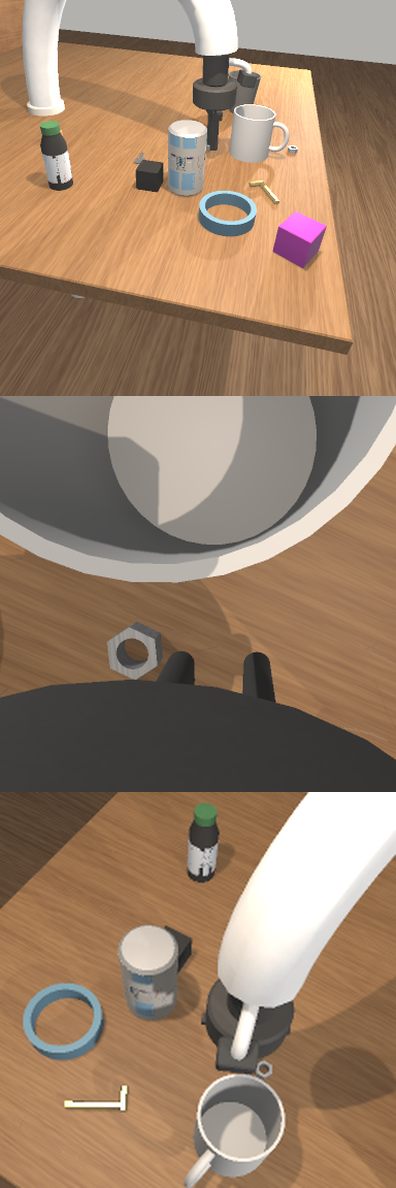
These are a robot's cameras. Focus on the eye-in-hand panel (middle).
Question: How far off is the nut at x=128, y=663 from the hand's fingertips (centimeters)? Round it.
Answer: 4cm

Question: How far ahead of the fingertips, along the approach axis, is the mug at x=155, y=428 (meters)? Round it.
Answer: 0.02m

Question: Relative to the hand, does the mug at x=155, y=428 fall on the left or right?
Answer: left

